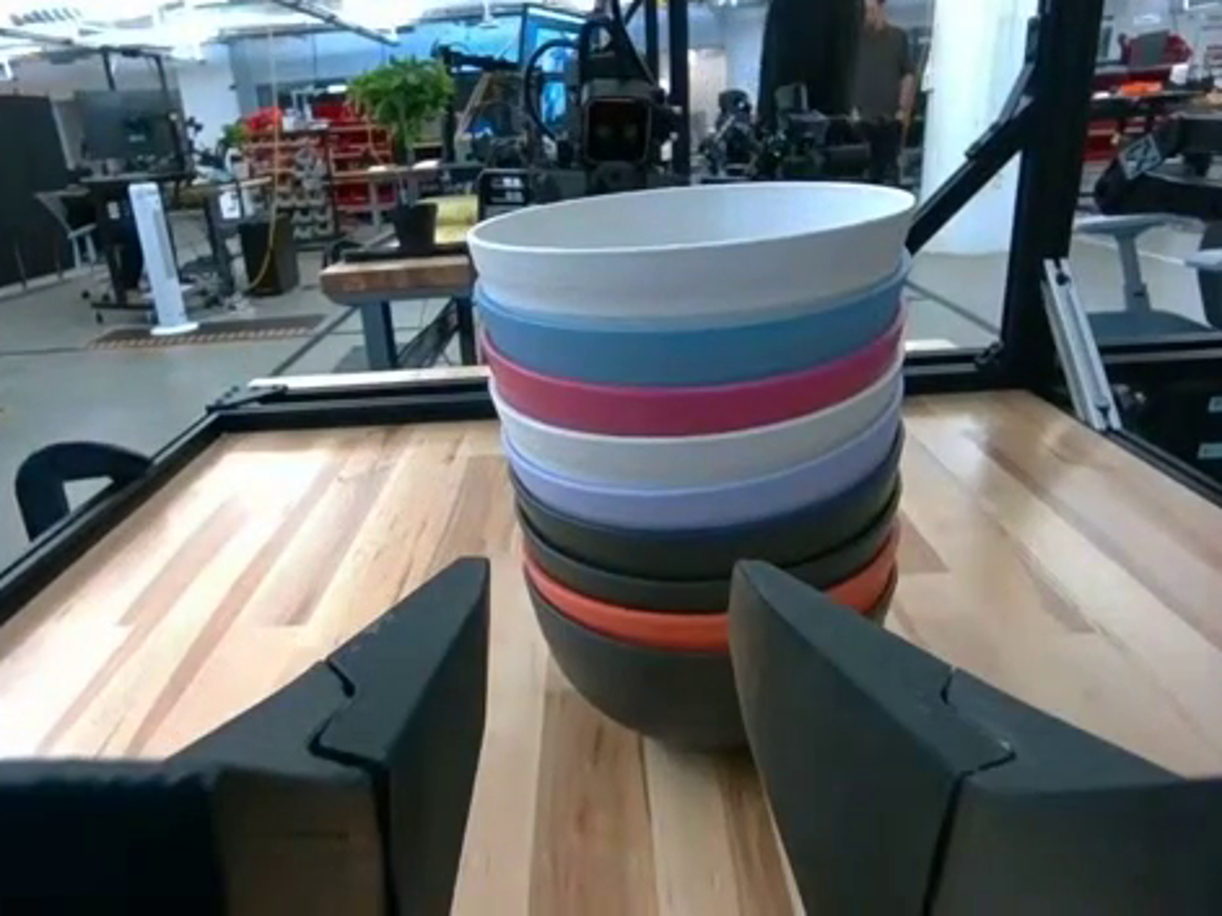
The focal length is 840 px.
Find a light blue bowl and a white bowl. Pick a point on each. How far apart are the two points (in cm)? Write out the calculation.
Light blue bowl: at (642, 354), depth: about 24.6 cm
White bowl: at (688, 253), depth: about 23.1 cm
Difference in the image plane: about 2.8 cm
Depth difference = 24.6 - 23.1 = 1.5 cm
Total distance = sqrt(difference in the image plane^2 + depth difference^2) = sqrt(2.8^2 + 1.5^2) = 3.2 cm
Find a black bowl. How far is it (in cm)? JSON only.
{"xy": [660, 554], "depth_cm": 27.3}
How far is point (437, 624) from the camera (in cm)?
8.5
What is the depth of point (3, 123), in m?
5.437
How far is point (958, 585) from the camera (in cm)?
45.5
